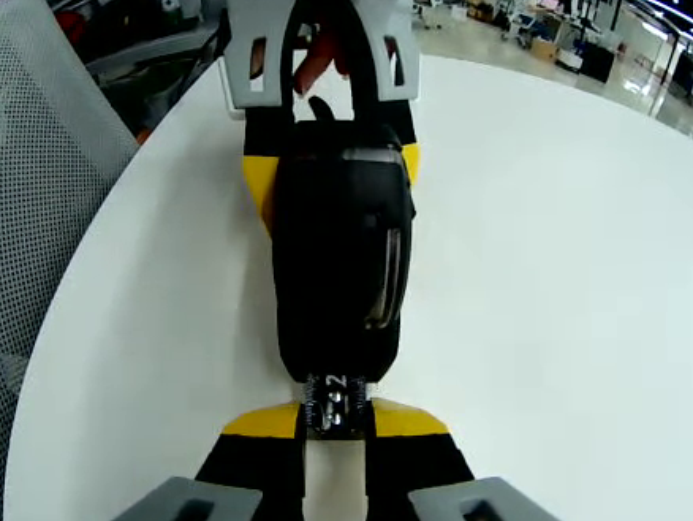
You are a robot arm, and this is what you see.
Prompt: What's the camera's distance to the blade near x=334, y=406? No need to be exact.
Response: Around 11 centimetres

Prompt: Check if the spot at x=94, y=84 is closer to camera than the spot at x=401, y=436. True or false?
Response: False

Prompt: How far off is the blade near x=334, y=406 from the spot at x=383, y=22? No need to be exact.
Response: Around 17 centimetres

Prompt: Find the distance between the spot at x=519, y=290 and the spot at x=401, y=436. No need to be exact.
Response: Around 13 centimetres

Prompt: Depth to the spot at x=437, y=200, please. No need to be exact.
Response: Around 22 centimetres

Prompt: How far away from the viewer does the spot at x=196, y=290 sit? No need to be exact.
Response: Around 17 centimetres

